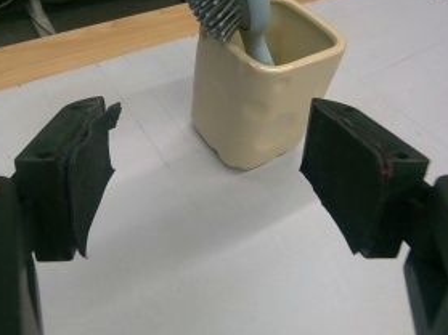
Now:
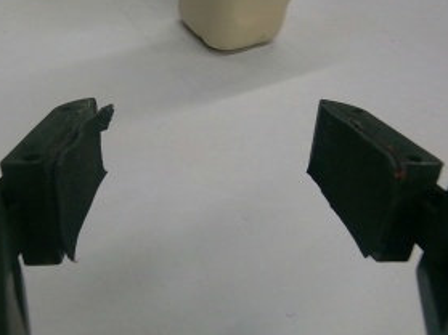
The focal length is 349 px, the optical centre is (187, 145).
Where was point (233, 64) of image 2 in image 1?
[253, 186]
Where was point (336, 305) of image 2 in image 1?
out of view
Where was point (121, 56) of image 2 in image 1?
[133, 183]
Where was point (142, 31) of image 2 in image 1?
[153, 142]
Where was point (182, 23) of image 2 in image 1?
[195, 129]
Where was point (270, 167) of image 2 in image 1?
out of view
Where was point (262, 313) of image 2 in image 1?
out of view
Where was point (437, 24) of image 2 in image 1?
out of view
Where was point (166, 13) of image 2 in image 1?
[177, 113]
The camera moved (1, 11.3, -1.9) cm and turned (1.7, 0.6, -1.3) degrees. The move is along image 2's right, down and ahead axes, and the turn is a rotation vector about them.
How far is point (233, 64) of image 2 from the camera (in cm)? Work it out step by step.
Same point in image 1: (253, 186)
Lens distortion: small
With the camera's turn undone = (253, 186) rotated by (-1.7, -0.6, 1.3) degrees = (248, 198)
Parallax in y = 198 - 64 = 134 px
Pixels from centre = 198 - 145 = 53 px
Depth = (focal length * move down - pixels from centre * move ahead) / parallax = (349 * 11.3 - 53 * (-1.9)) / 134 = (3943.7 - (-100.7)) / 134 = 4044.4 / 134 = 30.2 cm
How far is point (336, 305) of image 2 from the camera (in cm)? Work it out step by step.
Same point in image 1: out of view, so can't triangulate
Depth ~ 17.3 cm
